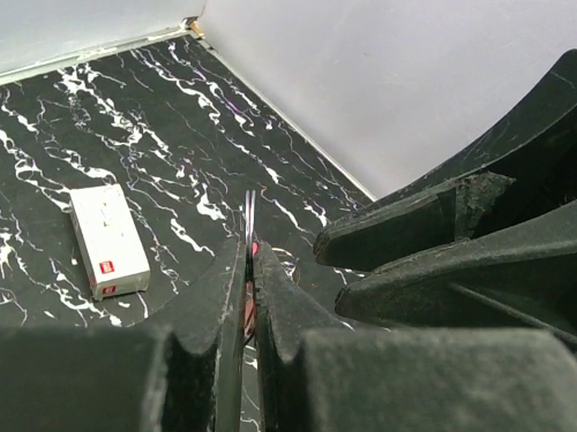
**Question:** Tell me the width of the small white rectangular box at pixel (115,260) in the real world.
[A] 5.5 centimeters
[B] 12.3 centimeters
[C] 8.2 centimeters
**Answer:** A

